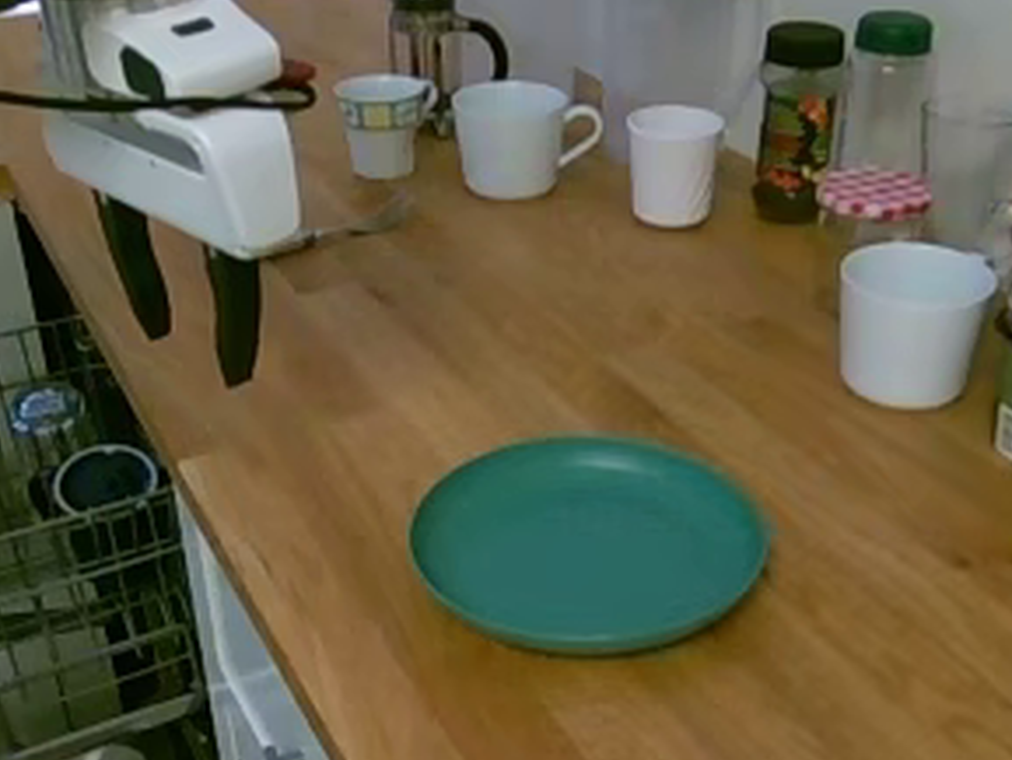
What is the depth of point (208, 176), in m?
0.670
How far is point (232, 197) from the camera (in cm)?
65.9
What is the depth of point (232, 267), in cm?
72.0
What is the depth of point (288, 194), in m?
0.682
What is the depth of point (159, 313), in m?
0.818
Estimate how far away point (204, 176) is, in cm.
67.3
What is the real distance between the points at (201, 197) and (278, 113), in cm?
5.9
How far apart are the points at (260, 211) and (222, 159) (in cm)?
3.3
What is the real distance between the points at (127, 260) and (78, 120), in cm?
8.4
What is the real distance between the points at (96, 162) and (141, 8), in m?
0.126
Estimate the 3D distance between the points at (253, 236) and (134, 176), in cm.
10.0
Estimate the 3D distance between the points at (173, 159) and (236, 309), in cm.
8.8
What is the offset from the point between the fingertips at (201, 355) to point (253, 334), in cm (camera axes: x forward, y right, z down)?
-4.3, 4.1, -0.8
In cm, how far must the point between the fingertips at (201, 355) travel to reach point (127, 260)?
6.9
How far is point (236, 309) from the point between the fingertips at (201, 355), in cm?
7.5
